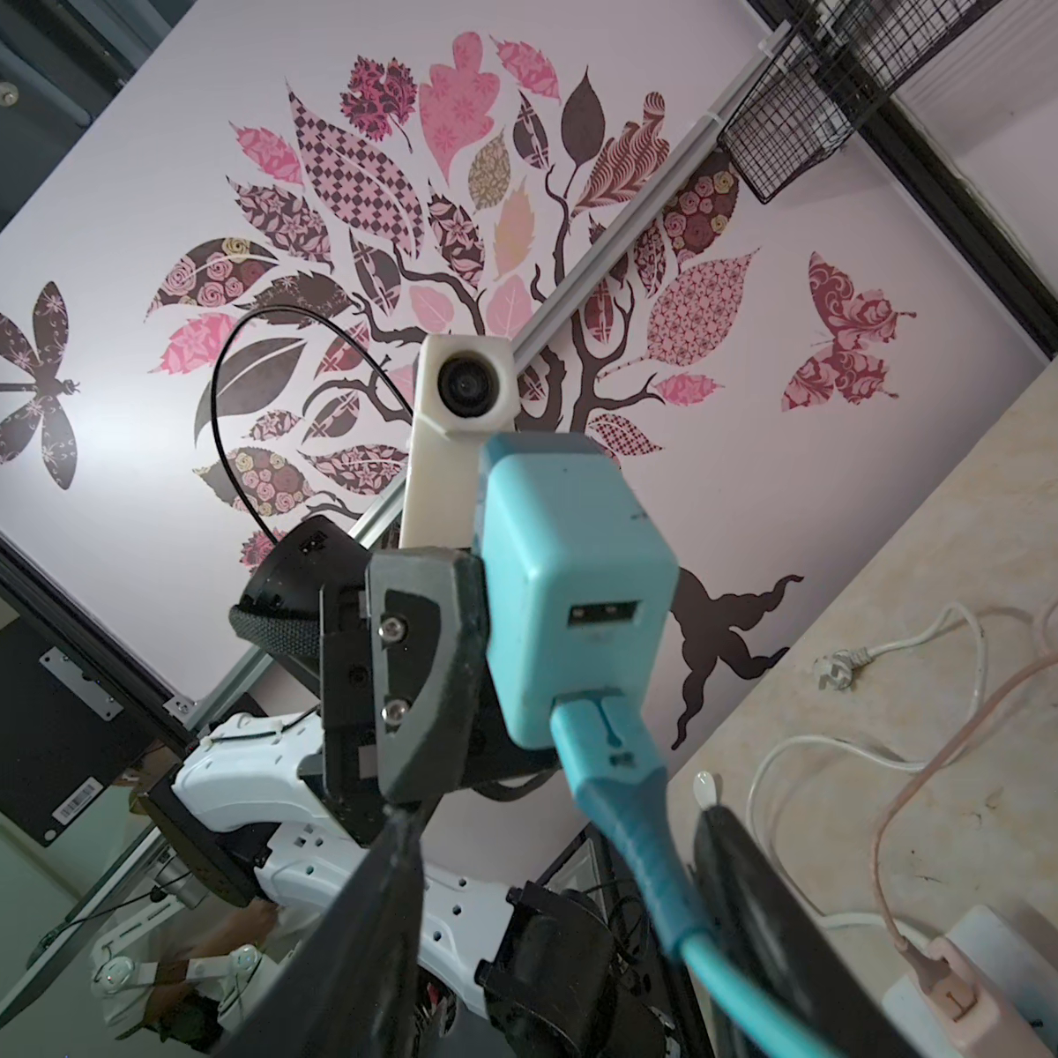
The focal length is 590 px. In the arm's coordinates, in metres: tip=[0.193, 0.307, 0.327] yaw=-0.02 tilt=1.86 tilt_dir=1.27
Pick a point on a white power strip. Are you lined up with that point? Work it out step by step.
White power strip: pixel (1036, 989)
Going straight down, the gripper lands: below the picture
Error right in the picture: about 0.044 m
Error up in the picture: about 0.163 m
Picture right, in the arm's axes = (cos(yaw), sin(yaw)) = (cos(-0.02), sin(-0.02)) = (1.000, -0.020)
Picture up, in the arm's axes = (-sin(yaw), cos(yaw)) = (0.020, 1.000)
Move = error right * picture right + error up * picture up = 0.044 * (1.000, -0.020) + 0.163 * (0.020, 1.000) = (0.047, 0.162) m
Goal = tip + move = (0.193, 0.307) + (0.047, 0.162) = (0.240, 0.469) m
Length of the move = sqrt(0.047^2 + 0.162^2) = 0.169 m
Lined up (within 0.02 m)? 0.169 >= 0.02, so no
